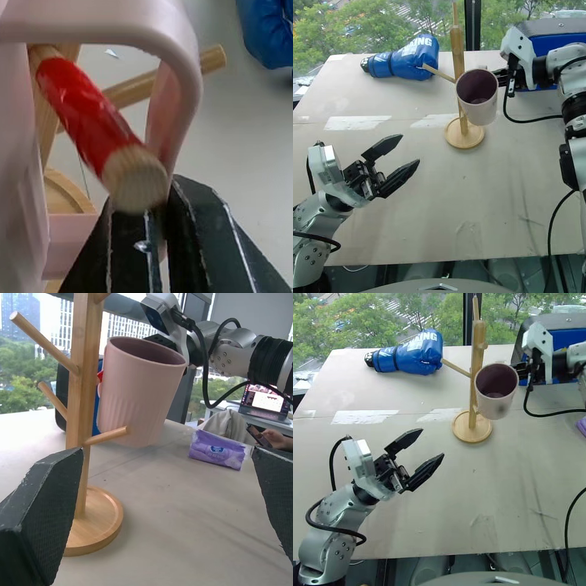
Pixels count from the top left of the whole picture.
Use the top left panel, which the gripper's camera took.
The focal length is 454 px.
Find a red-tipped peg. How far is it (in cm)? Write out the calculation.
Location: (91, 122)
Edges: (45, 55), (153, 205)
Size in pixels = √((153 − 45)² + (205 − 55)²) = 185 px
Physical size ≈ 3.3 cm
Distance from the camera = focal length × physical size ÷ size in pixels = 454 × 3.3 ÷ 185 = 8.1 cm
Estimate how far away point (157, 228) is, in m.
0.08
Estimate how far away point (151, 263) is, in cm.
6.7
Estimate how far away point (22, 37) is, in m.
0.07
